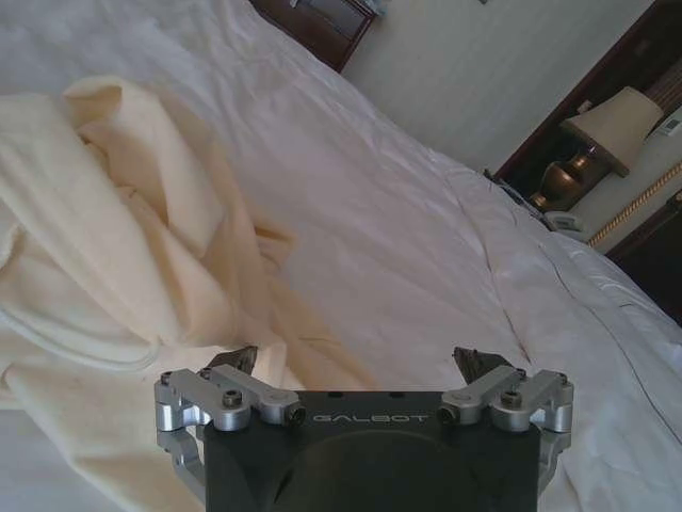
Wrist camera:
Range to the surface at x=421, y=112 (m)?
3.43 metres.
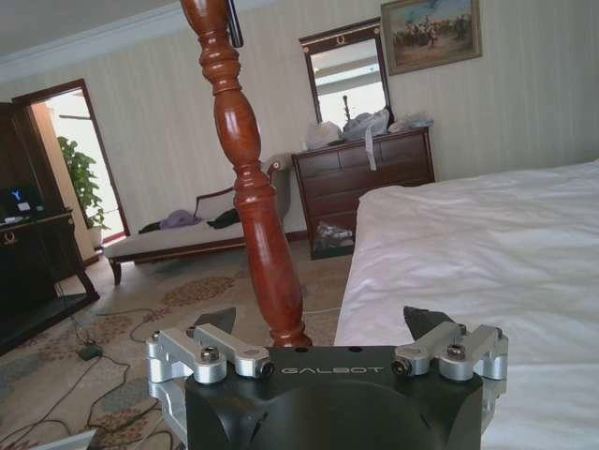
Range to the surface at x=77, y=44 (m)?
3.81 metres.
